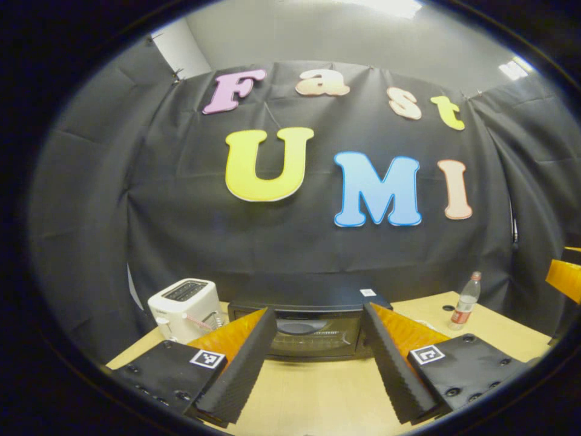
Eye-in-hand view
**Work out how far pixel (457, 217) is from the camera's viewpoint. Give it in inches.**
22.8

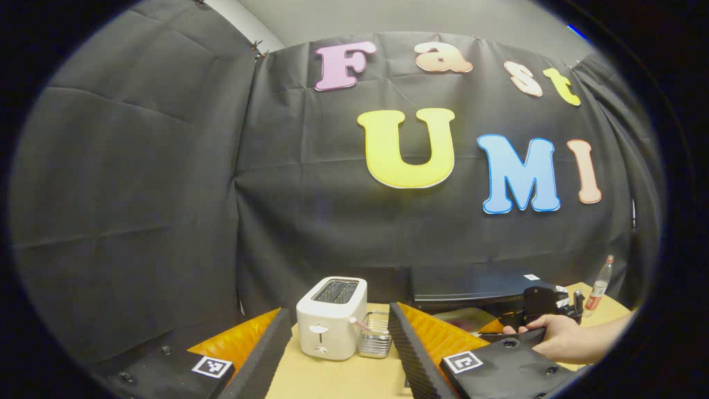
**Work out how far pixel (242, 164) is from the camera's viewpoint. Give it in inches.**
31.7

